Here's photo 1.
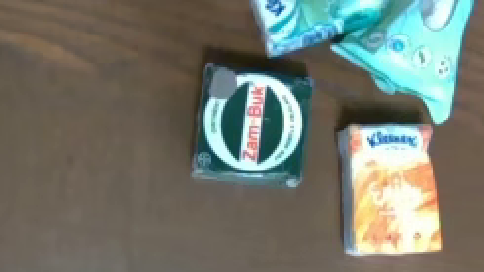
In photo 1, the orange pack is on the right.
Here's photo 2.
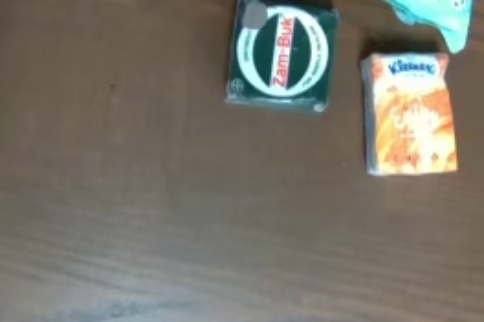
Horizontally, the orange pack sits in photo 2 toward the right.
